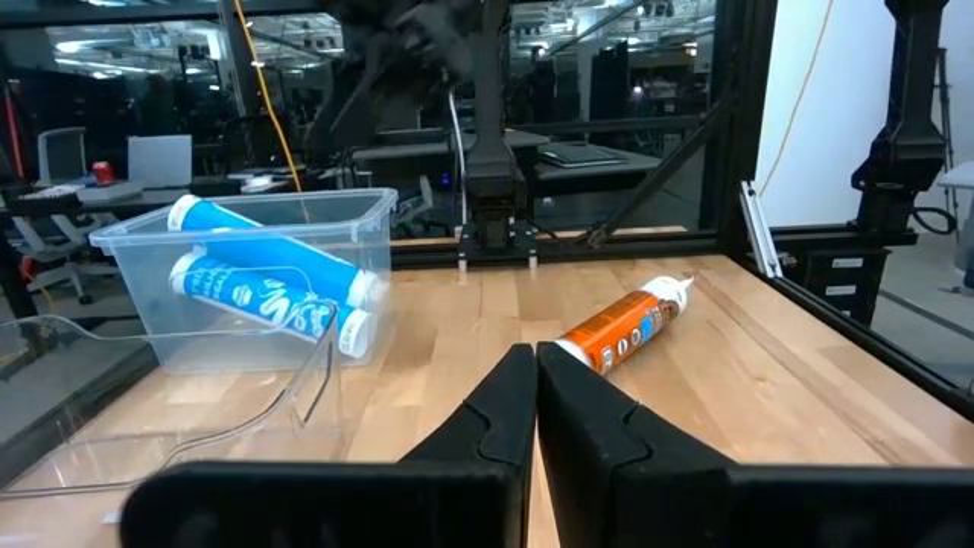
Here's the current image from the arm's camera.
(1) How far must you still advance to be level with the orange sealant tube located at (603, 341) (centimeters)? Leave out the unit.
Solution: 30.0
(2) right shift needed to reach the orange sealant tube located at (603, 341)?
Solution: Yes
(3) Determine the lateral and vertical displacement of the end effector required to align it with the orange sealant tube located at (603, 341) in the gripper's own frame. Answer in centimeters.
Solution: right by 8.9 / down by 14.8
